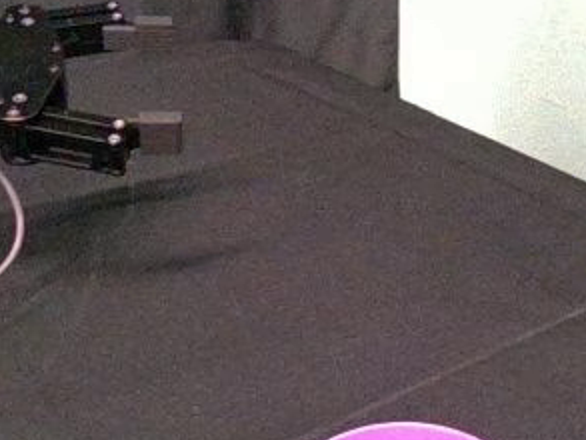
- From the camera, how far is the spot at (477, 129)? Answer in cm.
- 104.6 centimetres
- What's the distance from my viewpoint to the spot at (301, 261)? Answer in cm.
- 42.8 centimetres
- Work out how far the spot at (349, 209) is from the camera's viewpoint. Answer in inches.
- 19.0 inches
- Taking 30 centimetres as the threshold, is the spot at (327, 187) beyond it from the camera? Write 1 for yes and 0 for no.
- 1
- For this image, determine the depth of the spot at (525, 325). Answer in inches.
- 14.2 inches
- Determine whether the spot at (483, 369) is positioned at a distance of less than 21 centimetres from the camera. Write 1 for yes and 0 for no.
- 0
